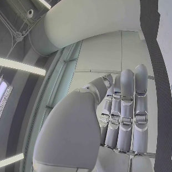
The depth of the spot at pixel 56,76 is 2.009m.
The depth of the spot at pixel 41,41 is 1.477m.
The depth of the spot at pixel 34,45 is 1.536m.
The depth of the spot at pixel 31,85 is 1.489m.
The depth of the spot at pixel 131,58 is 1.178m.
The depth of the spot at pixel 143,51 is 1.145m.
